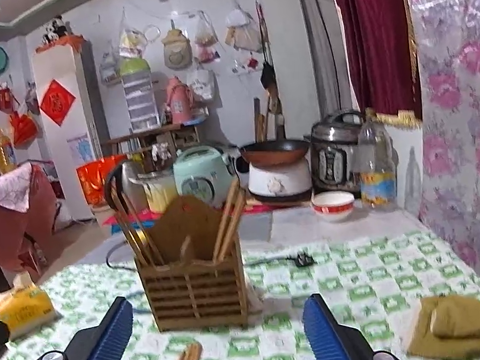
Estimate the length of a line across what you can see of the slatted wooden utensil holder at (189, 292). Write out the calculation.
True size ≈ 19.9 cm
Edge pixels: (185, 196), (194, 327)
Apparent size = √((194 − 185)² + (327 − 196)²) = 131 px
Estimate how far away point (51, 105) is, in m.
2.215
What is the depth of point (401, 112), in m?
0.601
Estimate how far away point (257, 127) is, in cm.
241.6
